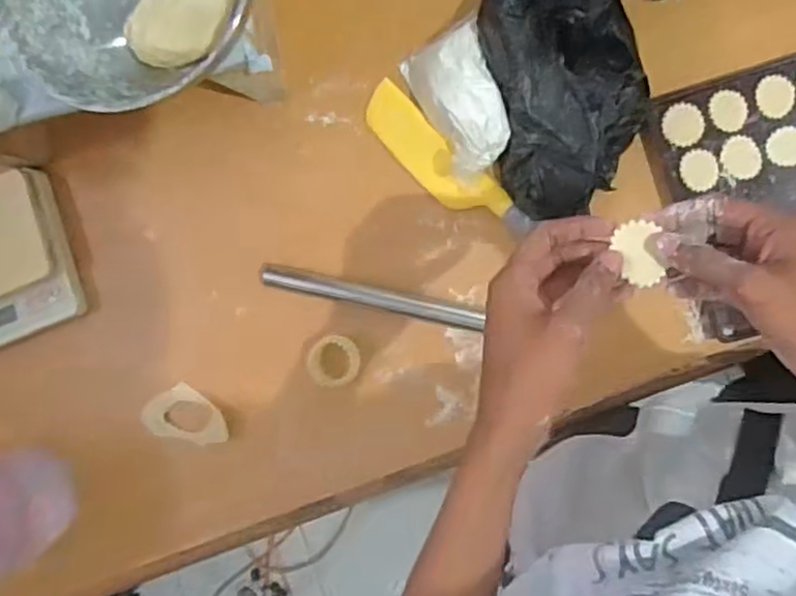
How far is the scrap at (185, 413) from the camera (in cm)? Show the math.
Edge pixels: (141, 412), (229, 430)
Real size ≈ 9.6 cm
Apparent size = √((229 − 141)² + (430 − 412)²) = 90 px
Focal length ≈ 740 px
Distance = focal length × real size ÷ apparent size = 740 × 9.6 ÷ 90 = 78.9 cm
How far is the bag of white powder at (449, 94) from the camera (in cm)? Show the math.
Edge pixels: (446, 30), (490, 172)
Real size ≈ 14.8 cm
Apparent size = √((490 − 446)² + (172 − 30)²) = 149 px
Distance = focal length × real size ÷ apparent size = 740 × 14.8 ÷ 149 = 73.5 cm
